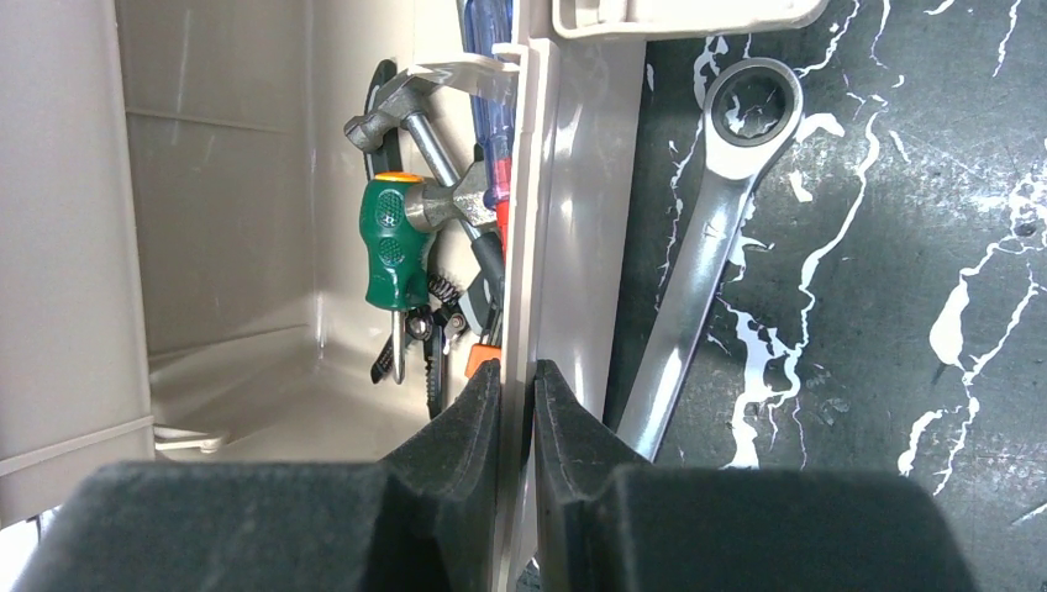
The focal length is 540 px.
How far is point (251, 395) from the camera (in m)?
0.285
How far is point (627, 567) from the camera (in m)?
0.030
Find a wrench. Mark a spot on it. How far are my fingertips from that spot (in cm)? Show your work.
Where the fingertips would meet: at (517, 370), depth ≈ 14.9 cm
Wrench: at (740, 157), depth ≈ 18.8 cm
Forward = object depth − fingertip depth = 18.8 − 14.9 = 3.9 cm
Right of the fingertips ≈ 7.8 cm
Down from the fingertips ≈ -7.0 cm
Total distance = √(forward² + right² + down²) = √(3.9² + 7.8² + (-7.0)²) = 11.2 cm
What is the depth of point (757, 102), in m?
0.186
